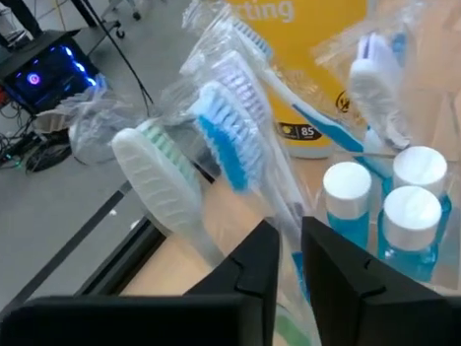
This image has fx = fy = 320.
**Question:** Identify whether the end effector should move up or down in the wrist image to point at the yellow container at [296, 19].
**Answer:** up

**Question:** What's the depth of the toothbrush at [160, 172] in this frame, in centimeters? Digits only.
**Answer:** 7.1

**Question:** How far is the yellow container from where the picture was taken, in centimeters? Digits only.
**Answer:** 18.6

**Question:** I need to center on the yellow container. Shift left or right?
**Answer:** right

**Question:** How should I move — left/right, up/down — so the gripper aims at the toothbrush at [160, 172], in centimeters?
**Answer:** left: 3.2 / up: 3.1

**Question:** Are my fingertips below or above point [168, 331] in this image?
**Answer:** above

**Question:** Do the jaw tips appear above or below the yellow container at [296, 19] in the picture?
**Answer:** below

